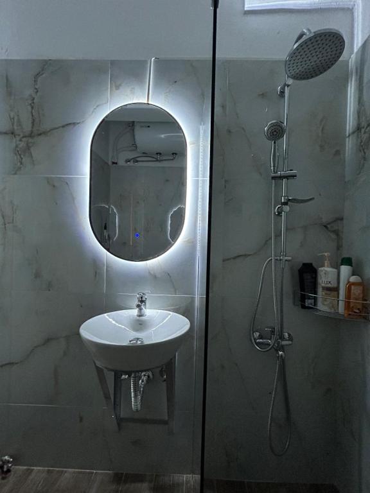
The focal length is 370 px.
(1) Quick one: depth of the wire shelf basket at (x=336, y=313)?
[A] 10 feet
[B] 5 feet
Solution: B
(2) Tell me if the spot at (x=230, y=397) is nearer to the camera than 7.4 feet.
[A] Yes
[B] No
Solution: A
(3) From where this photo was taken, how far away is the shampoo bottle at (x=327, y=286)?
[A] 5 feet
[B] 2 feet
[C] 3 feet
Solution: A
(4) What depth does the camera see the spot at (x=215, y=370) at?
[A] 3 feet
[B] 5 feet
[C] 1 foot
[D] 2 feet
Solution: B
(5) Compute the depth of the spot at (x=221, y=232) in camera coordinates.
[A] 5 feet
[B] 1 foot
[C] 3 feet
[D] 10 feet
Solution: A
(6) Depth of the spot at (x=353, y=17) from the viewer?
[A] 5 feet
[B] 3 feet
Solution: A
